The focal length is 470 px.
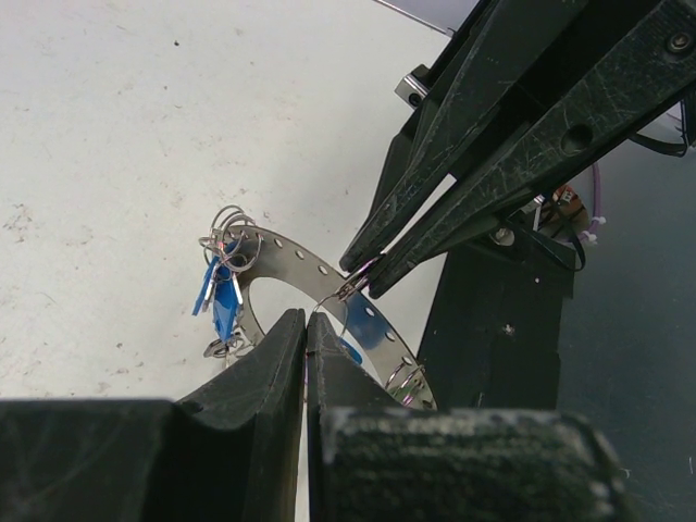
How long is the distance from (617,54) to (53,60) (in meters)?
0.518

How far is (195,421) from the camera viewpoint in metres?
0.038

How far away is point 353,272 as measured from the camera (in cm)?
16.5

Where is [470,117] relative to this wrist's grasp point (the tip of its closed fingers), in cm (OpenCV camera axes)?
(5.1, -6.4, 0.3)

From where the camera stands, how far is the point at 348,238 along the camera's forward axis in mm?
454

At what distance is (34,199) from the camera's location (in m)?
0.385

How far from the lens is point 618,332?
49.0cm

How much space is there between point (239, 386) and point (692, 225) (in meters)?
0.694

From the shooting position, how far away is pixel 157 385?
13.46 inches

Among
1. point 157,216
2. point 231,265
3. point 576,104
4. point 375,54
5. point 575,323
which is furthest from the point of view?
point 375,54

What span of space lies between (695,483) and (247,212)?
0.472 meters

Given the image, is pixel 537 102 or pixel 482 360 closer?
pixel 537 102

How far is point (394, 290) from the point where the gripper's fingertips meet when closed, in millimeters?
297

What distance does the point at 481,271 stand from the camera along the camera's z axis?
1.567 feet

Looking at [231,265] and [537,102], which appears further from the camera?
[231,265]

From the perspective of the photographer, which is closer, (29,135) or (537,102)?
(537,102)

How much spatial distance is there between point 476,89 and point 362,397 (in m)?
0.109

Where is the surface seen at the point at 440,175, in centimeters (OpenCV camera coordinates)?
(3.0, -2.8, 15.7)

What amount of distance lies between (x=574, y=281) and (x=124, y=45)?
0.545 m

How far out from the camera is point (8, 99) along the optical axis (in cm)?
42.6

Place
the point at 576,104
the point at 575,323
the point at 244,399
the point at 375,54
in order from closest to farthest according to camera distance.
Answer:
the point at 244,399 → the point at 576,104 → the point at 575,323 → the point at 375,54

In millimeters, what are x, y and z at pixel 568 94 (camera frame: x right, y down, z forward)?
(66, -50, 143)

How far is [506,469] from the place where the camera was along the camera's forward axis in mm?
31

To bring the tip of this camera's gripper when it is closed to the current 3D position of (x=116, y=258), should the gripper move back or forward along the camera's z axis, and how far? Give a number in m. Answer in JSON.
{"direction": "forward", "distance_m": 0.232}

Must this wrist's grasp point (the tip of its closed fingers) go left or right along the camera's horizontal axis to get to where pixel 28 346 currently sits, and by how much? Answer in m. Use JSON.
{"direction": "left", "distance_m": 0.222}

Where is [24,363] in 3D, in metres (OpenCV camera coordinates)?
(-0.233, 0.074, 0.324)

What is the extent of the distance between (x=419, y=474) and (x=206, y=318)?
368mm
